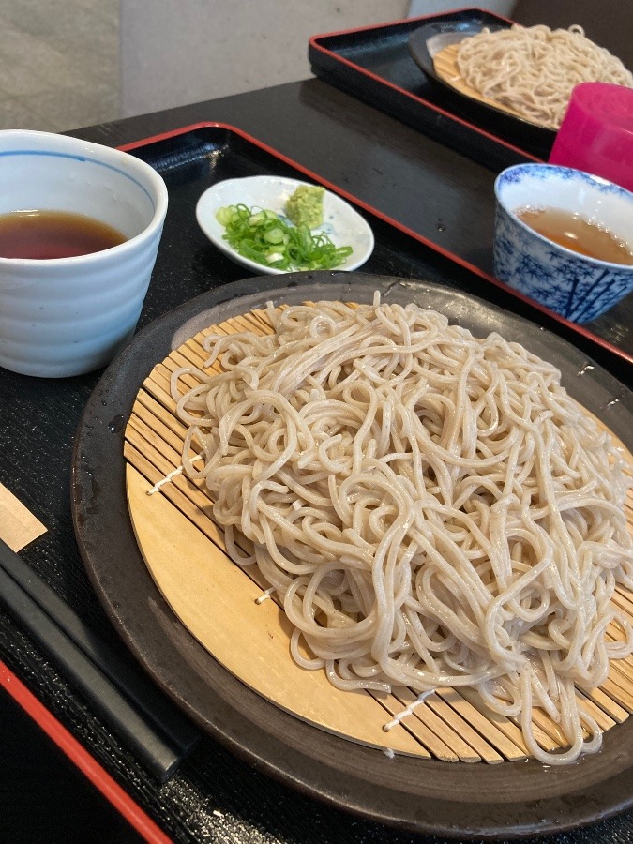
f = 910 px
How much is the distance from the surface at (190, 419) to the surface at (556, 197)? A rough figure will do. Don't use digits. Twenty-five centimetres
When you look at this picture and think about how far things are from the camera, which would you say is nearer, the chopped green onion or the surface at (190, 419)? The surface at (190, 419)
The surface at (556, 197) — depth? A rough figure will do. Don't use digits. Forty-eight centimetres
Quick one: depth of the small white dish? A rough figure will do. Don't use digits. Forty-eight centimetres
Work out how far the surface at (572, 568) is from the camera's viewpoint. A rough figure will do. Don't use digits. Thirty-three centimetres
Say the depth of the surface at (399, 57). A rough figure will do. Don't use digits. Sixty-five centimetres
